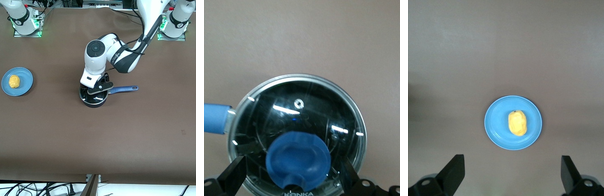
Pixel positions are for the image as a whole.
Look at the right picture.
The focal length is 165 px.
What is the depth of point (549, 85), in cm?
56.3
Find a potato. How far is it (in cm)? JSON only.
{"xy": [517, 123], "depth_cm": 54.2}
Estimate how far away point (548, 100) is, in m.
0.574
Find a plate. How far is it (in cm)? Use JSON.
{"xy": [494, 123], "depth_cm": 58.7}
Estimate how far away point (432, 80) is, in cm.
56.6
